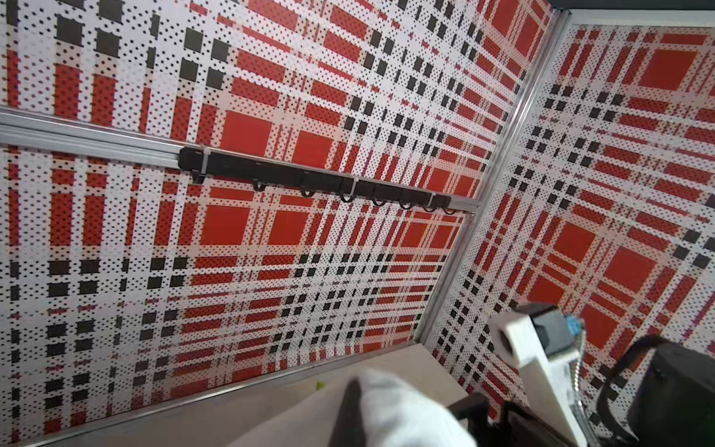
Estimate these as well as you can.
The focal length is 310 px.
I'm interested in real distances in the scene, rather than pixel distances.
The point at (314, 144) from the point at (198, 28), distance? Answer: Straight line: 221 mm.
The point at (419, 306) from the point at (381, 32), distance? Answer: Straight line: 743 mm.
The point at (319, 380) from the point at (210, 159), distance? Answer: Straight line: 544 mm.
